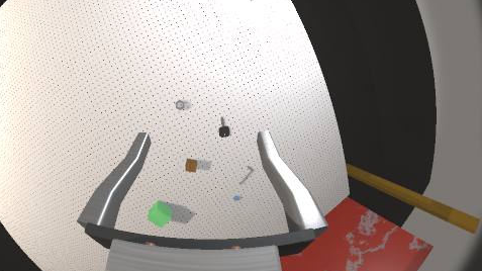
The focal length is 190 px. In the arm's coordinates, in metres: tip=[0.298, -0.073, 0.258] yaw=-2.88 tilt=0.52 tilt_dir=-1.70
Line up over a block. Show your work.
Block: pixel (191, 165)
Going straight down, the gripper lands at: (184, 105)
Gap right in the image ≈ 0.007 m
Gap up in the image ≈ -0.131 m
Image right, in the arm's axes = (cos(yaw), sin(yaw)) = (cos(-2.88), sin(-2.88)) = (-0.966, -0.259)
Image up, in the arm's axes = (-sin(yaw), cos(yaw)) = (0.259, -0.966)
Move = gap right × image right + gap up × image up = 0.007 × (-0.966, -0.259) + (-0.131) × (0.259, -0.966) = (-0.041, 0.125) m
Goal = tip + move = (0.298, -0.073) + (-0.041, 0.125) = (0.257, 0.052) m
Length of the move = √((-0.041)² + 0.125²) = 0.132 m
Lined up already (within 0.02 m)? 0.132 ≥ 0.02, so no
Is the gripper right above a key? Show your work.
Key: pixel (223, 129)
Going straight down, the gripper lands at: (184, 105)
Gap right in the image ≈ 0.088 m
Gap up in the image ≈ -0.059 m
Image right, in the arm's axes = (cos(yaw), sin(yaw)) = (cos(-2.88), sin(-2.88)) = (-0.966, -0.259)
Image up, in the arm's axes = (-sin(yaw), cos(yaw)) = (0.259, -0.966)
Move = gap right × image right + gap up × image up = 0.088 × (-0.966, -0.259) + (-0.059) × (0.259, -0.966) = (-0.100, 0.034) m
Goal = tip + move = (0.298, -0.073) + (-0.100, 0.034) = (0.198, -0.039) m
Length of the move = √((-0.100)² + 0.034²) = 0.106 m
Lined up (within 0.02 m)? 0.106 ≥ 0.02, so no
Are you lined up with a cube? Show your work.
Cube: pixel (160, 214)
Going straight down, the gripper lands at: (184, 105)
Gap right in the image ≈ -0.077 m
Gap up in the image ≈ -0.250 m
Image right, in the arm's axes = (cos(yaw), sin(yaw)) = (cos(-2.88), sin(-2.88)) = (-0.966, -0.259)
Image up, in the arm's axes = (-sin(yaw), cos(yaw)) = (0.259, -0.966)
Move = gap right × image right + gap up × image up = -0.077 × (-0.966, -0.259) + (-0.250) × (0.259, -0.966) = (0.010, 0.261) m
Goal = tip + move = (0.298, -0.073) + (0.010, 0.261) = (0.308, 0.188) m
Length of the move = √(0.010² + 0.261²) = 0.261 m
Lined up (within 0.02 m)? 0.261 ≥ 0.02, so no
